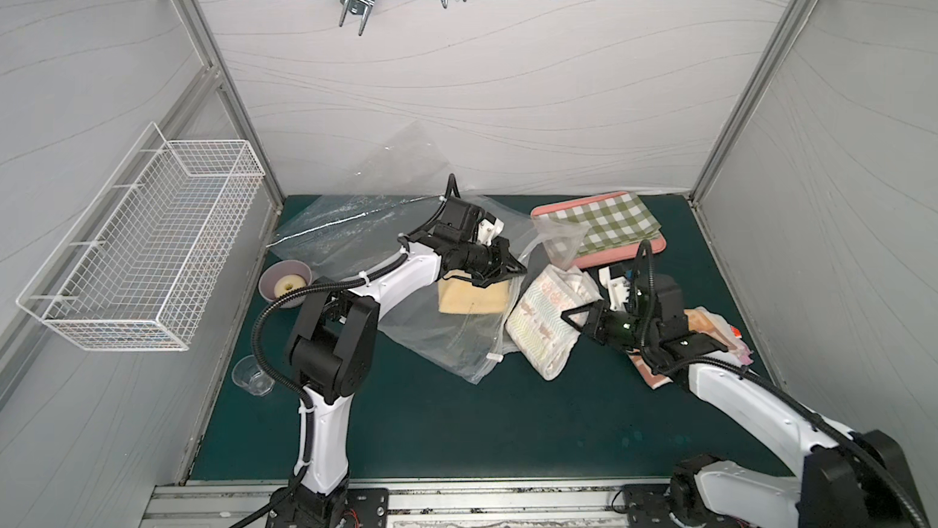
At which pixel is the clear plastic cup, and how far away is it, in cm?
(246, 374), 88.1 cm
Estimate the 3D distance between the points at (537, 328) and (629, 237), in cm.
42.8
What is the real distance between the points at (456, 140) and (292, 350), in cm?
72.8
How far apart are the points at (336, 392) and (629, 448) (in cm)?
58.6
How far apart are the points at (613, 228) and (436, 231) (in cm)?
58.4
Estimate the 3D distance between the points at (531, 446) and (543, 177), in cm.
70.0
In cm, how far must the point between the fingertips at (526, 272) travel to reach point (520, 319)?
10.0
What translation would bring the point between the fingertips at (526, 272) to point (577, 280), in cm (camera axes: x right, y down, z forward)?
9.3, 1.2, -3.7
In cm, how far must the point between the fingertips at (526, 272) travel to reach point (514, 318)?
10.4
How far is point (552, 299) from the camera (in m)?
0.878
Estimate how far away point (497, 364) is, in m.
0.823
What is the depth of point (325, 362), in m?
0.529
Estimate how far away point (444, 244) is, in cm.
72.6
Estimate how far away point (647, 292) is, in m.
0.661
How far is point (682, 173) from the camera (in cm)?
121.4
